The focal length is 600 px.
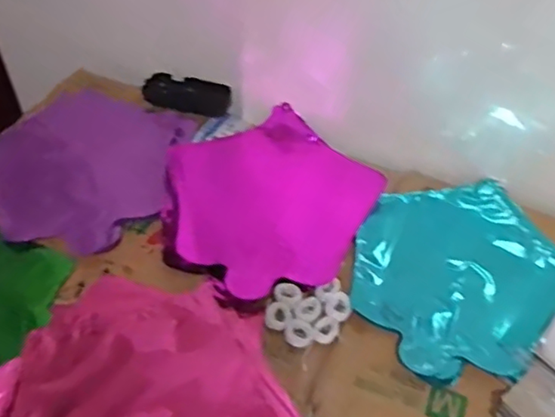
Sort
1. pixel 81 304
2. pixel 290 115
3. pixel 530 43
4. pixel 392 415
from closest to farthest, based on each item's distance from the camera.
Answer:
pixel 392 415 < pixel 81 304 < pixel 530 43 < pixel 290 115

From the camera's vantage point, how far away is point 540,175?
0.675 meters

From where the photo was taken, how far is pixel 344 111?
732 mm

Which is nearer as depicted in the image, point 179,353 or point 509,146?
point 179,353

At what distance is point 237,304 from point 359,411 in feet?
0.490

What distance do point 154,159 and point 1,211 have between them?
0.178 metres

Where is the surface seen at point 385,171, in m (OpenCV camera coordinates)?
(0.137, -0.046, 0.755)

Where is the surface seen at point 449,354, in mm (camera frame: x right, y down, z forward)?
(156, 133, 537)

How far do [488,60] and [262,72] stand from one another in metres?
0.260

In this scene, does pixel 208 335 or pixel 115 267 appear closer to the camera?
pixel 208 335

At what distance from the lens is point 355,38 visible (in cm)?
68.3

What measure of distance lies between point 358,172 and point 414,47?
0.168 m

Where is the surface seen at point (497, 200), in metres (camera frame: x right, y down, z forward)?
(0.248, -0.009, 0.670)

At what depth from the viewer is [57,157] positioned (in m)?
0.699

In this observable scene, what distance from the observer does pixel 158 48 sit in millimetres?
1124

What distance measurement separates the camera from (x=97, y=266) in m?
0.602

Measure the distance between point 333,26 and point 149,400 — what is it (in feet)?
1.427

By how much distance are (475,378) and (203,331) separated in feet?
0.811

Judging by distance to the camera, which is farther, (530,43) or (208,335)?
(530,43)

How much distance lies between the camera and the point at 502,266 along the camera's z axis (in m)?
0.621

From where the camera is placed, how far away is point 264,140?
2.502 feet

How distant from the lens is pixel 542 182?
0.676 metres

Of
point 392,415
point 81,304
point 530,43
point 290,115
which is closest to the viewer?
point 392,415
